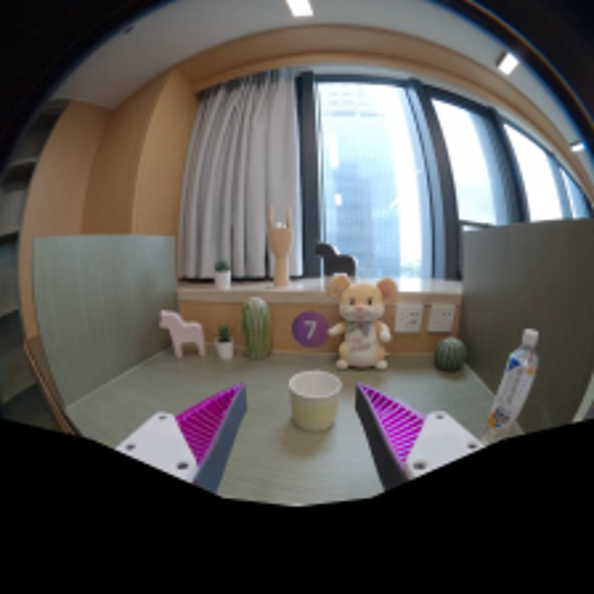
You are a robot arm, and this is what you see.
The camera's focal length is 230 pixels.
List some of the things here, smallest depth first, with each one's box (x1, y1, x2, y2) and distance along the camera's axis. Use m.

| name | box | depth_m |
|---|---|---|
| white paper cup | [289, 371, 342, 430] | 0.430 |
| round green cactus | [435, 337, 467, 371] | 0.512 |
| mouse plush toy | [326, 273, 398, 369] | 0.565 |
| white wall socket | [427, 305, 456, 331] | 0.625 |
| white wall socket | [395, 302, 424, 334] | 0.644 |
| round green cactus | [241, 297, 270, 358] | 0.650 |
| pink horse figurine | [159, 310, 204, 358] | 0.659 |
| small potted plant | [215, 324, 233, 361] | 0.665 |
| green cactus | [217, 324, 231, 342] | 0.678 |
| purple round sticker | [292, 310, 329, 347] | 0.712 |
| black horse figurine | [316, 241, 355, 278] | 0.731 |
| small potted plant | [215, 260, 231, 289] | 0.755 |
| green cactus | [215, 260, 231, 273] | 0.757 |
| wooden hand model | [268, 207, 292, 286] | 0.781 |
| gray curtain | [178, 69, 302, 278] | 0.944 |

